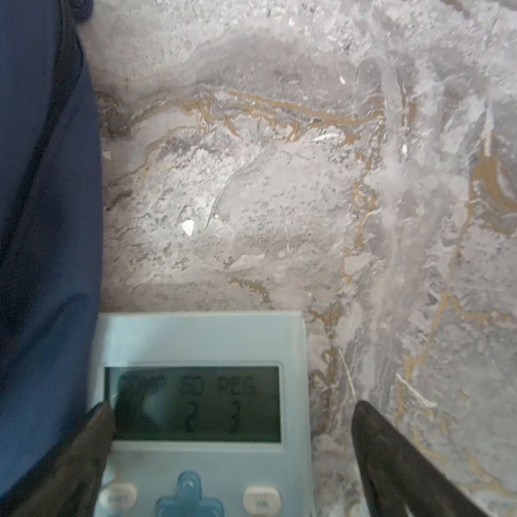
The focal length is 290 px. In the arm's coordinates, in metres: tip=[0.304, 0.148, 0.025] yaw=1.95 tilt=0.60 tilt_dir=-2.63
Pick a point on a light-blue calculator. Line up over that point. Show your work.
Light-blue calculator: at (169, 474)
Where the gripper would land: (231, 400)
Error right in the image ≈ -0.017 m
Error up in the image ≈ -0.014 m
Image right, in the arm's axes = (cos(yaw), sin(yaw)) = (cos(1.95), sin(1.95)) = (-0.370, 0.929)
Image up, in the arm's axes = (-sin(yaw), cos(yaw)) = (-0.929, -0.370)
Move = error right × image right + error up × image up = -0.017 × (-0.370, 0.929) + (-0.014) × (-0.929, -0.370) = (0.019, -0.011) m
Goal = tip + move = (0.304, 0.148) + (0.019, -0.011) = (0.323, 0.137) m
Length of the move = √(0.019² + (-0.011)²) = 0.022 m
Lined up before moving (within 0.02 m)? 0.022 ≥ 0.02, so no
